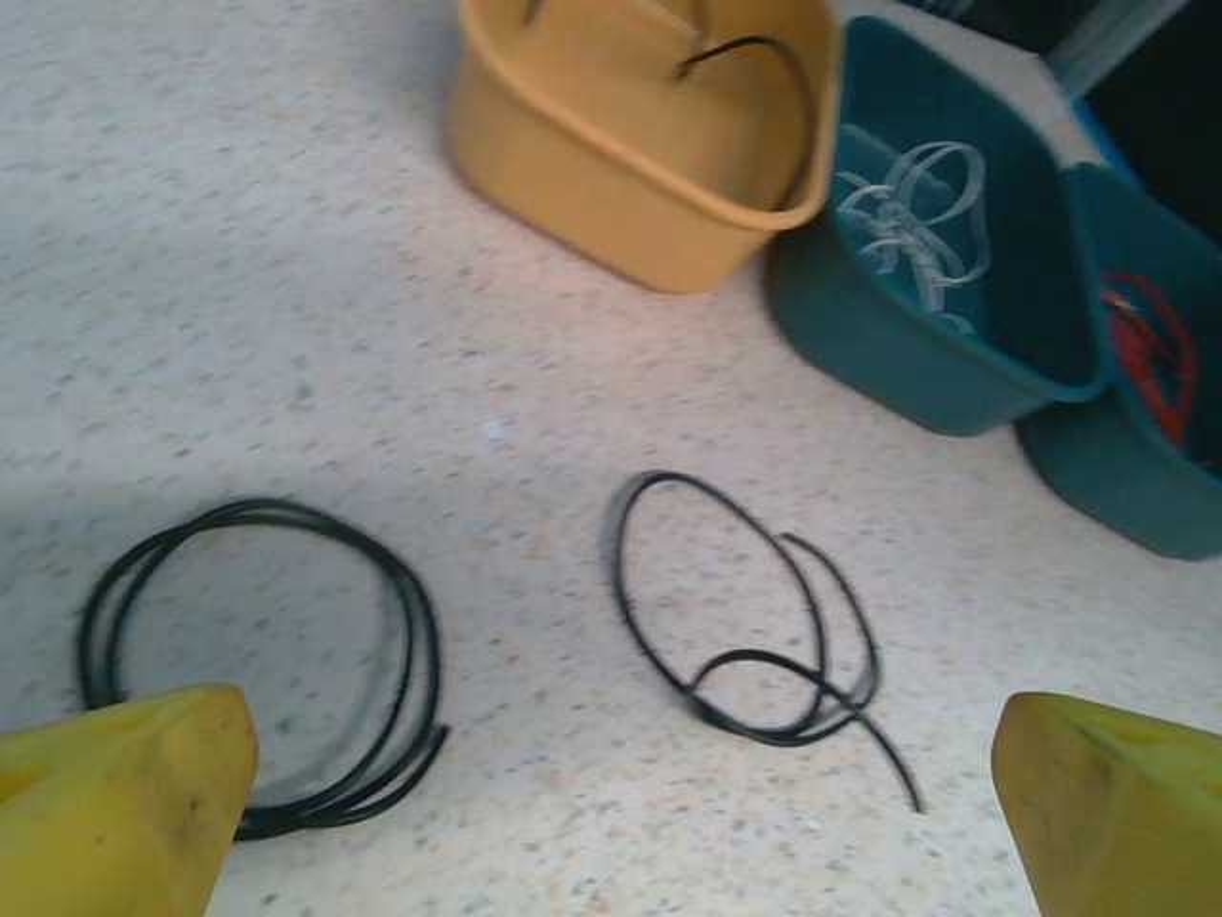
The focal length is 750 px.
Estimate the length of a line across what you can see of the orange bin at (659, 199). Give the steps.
Real size ≈ 16.6 cm
Opposite edges: (451, 146), (831, 146)
Apparent size = 831 − 451 = 380 px
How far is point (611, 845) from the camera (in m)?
0.218
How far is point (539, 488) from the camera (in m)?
0.264
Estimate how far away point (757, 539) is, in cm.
29.5
